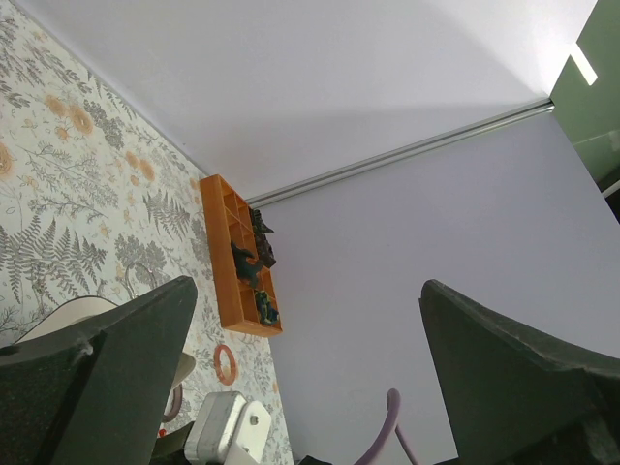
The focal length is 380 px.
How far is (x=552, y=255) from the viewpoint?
0.952 metres

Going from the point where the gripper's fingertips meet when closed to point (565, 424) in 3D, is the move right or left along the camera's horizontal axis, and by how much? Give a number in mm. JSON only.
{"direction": "right", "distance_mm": 48}

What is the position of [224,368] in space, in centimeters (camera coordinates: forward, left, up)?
(70.4, 16.5, -24.5)

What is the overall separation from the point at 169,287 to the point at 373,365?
3.091 feet

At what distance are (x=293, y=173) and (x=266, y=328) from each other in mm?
460

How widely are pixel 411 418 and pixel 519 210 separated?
0.612 metres

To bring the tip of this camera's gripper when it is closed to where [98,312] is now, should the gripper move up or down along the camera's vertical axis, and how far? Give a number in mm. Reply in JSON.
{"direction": "down", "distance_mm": 38}

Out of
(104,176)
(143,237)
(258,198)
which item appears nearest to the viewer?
(104,176)

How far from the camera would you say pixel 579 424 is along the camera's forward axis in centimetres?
6.2

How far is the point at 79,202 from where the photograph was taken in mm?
468

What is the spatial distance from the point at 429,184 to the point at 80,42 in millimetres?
877

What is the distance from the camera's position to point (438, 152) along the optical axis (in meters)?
1.105

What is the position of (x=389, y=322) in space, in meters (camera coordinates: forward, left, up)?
(1.009, -0.208, -0.226)

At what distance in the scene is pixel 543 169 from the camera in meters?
1.018

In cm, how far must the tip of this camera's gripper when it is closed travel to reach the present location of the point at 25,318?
33.9

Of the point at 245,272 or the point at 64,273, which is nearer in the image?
the point at 64,273

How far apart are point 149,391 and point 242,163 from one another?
916 millimetres

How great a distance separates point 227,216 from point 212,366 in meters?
0.322

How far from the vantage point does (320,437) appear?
0.972 m

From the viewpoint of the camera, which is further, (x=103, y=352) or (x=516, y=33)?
(x=516, y=33)

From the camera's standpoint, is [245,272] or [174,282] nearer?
[174,282]

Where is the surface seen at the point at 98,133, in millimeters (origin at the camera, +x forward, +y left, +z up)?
(548, 315, 154)

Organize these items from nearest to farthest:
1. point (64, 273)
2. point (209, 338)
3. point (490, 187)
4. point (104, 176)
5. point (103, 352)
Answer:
point (103, 352) → point (64, 273) → point (104, 176) → point (209, 338) → point (490, 187)

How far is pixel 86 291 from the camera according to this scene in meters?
0.434

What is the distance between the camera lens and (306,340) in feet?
3.411

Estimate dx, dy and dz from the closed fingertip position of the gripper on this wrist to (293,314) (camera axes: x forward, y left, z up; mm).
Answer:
(917, 51, -198)

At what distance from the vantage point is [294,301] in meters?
1.076
